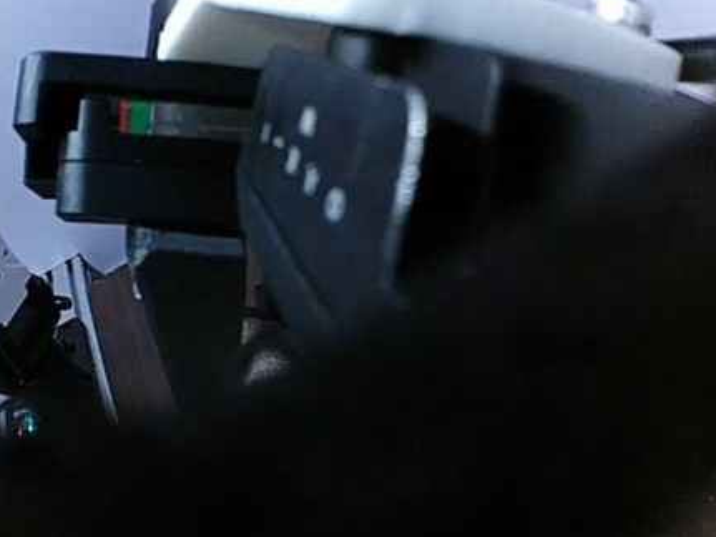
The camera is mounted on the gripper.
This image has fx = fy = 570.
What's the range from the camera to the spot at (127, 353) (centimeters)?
That's 49.9 centimeters.
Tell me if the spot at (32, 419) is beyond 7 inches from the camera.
yep
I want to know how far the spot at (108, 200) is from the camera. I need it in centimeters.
Looks like 8.1 centimeters.
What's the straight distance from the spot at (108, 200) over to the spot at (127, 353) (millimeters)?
464 millimeters or so.
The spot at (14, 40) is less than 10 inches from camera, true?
nope
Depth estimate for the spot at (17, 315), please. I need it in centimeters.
36.0 centimeters or so.
